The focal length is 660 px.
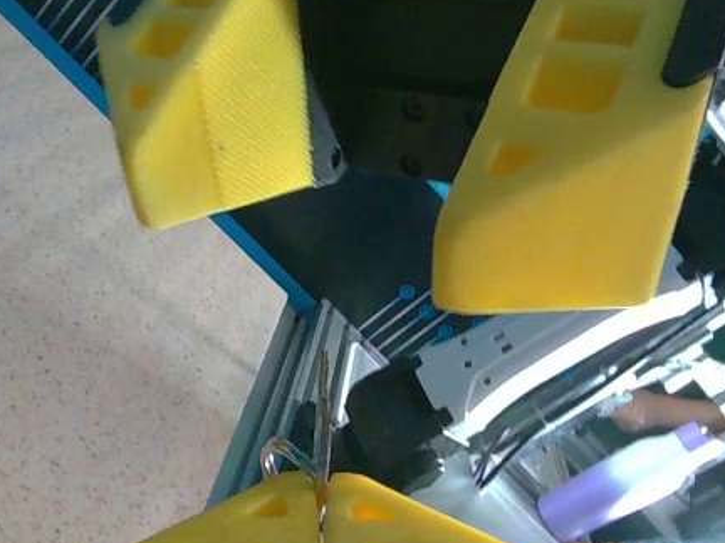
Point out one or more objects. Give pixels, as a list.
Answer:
- small wire ring (284, 451)
- key (323, 396)

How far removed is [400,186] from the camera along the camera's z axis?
772 millimetres

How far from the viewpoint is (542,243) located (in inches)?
3.28

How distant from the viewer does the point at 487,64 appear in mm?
145

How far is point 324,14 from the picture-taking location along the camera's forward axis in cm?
14.4

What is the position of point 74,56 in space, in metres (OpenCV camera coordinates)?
(-0.339, -0.254, 0.744)

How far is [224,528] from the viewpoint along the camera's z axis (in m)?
0.073

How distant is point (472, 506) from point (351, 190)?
0.403 m

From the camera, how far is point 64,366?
1.415 feet

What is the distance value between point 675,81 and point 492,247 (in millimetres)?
31

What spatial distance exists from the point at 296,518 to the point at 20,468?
0.347 metres

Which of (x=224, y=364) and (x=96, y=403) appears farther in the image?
(x=224, y=364)

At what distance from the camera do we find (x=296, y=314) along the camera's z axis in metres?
0.775

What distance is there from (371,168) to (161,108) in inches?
3.08

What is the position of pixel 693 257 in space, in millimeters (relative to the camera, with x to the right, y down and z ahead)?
(216, -9, 441)

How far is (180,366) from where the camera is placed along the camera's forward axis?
0.529 meters

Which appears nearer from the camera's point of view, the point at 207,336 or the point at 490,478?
the point at 207,336

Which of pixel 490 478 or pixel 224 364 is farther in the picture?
pixel 490 478
